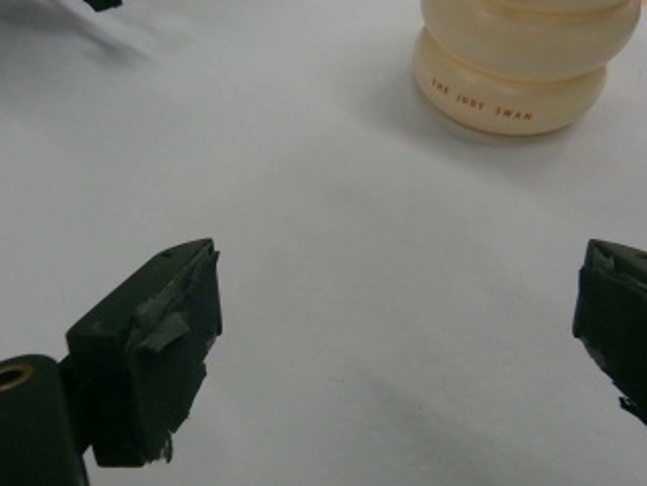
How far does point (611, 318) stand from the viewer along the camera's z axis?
3.11 inches

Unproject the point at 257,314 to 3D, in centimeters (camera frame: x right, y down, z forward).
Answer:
(-2.5, 2.8, 17.4)

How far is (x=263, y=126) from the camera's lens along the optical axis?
23.9 cm

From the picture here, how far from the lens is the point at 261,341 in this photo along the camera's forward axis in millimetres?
167

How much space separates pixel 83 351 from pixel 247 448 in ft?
0.310

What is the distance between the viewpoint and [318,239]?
193 mm

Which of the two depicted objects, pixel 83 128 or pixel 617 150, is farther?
pixel 83 128

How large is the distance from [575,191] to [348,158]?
111 millimetres

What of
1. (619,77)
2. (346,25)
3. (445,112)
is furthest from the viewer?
(346,25)

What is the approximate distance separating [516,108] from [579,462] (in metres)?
0.152

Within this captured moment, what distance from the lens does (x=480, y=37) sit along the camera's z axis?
18.6 cm

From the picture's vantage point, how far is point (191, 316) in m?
0.086

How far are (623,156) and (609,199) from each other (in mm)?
33

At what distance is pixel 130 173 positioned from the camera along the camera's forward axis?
222 millimetres

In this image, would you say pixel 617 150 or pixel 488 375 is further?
pixel 617 150

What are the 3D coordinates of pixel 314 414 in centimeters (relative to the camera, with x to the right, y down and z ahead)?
(-0.3, 5.8, 15.1)

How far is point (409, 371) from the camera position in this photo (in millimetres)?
157
